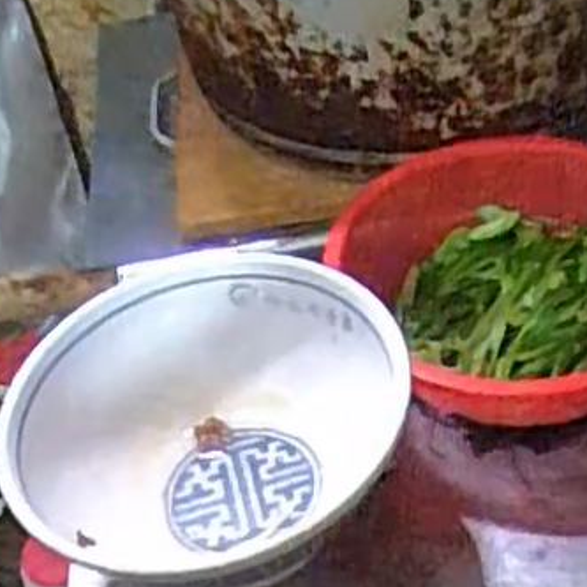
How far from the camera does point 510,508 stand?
0.58 m

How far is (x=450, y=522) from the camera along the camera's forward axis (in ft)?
1.93

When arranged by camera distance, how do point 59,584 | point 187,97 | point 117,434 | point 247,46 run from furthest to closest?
point 59,584, point 187,97, point 247,46, point 117,434

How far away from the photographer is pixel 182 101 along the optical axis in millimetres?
836

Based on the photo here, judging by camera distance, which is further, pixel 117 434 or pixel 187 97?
pixel 187 97

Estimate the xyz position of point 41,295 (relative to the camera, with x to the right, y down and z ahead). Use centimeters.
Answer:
(-16.0, 0.1, 73.0)

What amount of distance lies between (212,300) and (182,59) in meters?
0.28

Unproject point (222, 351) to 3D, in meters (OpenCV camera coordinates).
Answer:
(-0.038, 0.032, 0.623)

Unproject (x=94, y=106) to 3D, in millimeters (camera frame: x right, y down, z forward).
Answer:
(-196, -185, 1124)

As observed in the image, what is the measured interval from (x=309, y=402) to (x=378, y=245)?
149mm

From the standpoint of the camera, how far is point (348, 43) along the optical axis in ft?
2.31

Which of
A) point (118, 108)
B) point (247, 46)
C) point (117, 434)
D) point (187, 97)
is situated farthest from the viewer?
point (118, 108)

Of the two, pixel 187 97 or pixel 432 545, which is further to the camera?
pixel 187 97

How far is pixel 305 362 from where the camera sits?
0.60 m

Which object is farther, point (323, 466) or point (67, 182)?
point (67, 182)

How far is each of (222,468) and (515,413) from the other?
0.521 feet

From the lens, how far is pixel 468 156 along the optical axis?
2.314 ft

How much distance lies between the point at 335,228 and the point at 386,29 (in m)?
0.13

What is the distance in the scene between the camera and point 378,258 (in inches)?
28.24

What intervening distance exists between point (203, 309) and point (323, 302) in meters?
0.07

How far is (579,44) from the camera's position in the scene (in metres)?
0.70

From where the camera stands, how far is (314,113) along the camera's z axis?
74.7 cm

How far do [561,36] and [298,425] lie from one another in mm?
296
